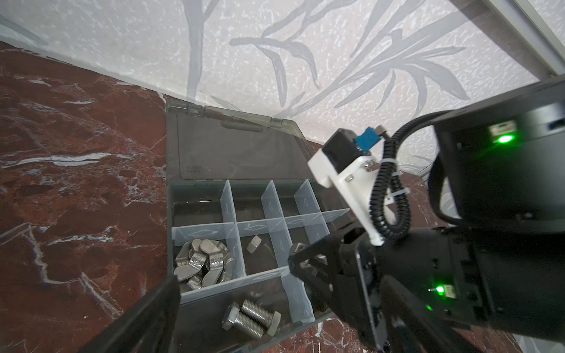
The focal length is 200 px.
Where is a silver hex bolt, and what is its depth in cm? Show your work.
Location: (259, 314)
Endpoints: (241, 307), (278, 325)
Size in the image = √((278 − 241)² + (325 − 307)²) = 41 px
Real size ≈ 5.0 cm
Depth = focal length × real size / size in the image = 200 × 5.0 / 41 = 24.4 cm
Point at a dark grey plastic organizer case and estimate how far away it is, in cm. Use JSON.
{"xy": [242, 191], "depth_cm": 33.1}
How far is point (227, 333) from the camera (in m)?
0.236
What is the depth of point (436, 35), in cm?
40.6
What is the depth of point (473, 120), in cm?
9.6
